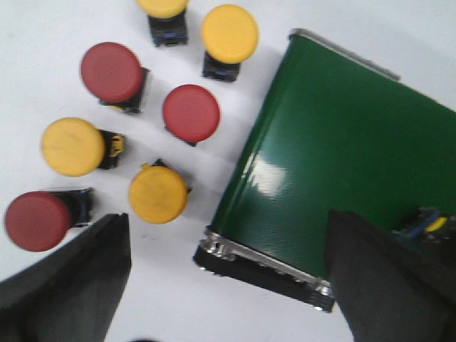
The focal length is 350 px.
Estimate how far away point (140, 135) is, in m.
0.298
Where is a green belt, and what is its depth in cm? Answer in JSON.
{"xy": [335, 150], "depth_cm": 24.5}
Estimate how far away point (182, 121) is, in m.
0.228
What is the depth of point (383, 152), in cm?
24.9
